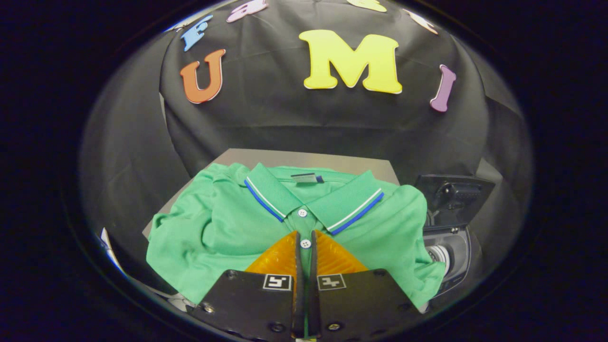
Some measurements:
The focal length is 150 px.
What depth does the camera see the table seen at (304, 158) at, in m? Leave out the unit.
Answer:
0.298
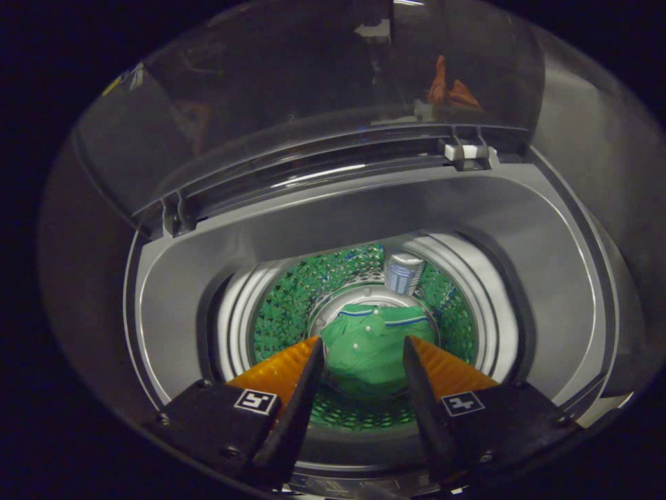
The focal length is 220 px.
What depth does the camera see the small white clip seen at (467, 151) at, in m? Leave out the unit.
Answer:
0.118
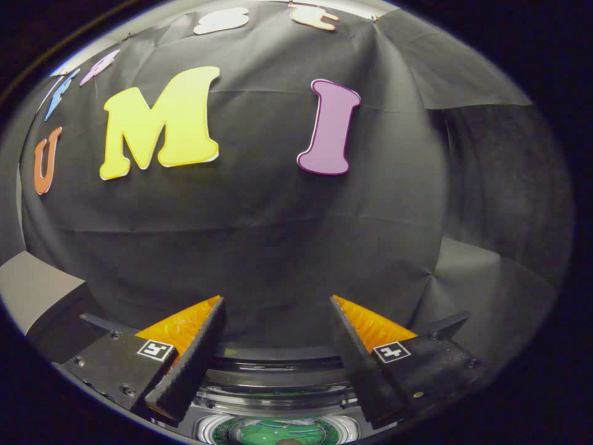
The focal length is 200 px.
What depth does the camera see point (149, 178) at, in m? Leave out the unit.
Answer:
0.365
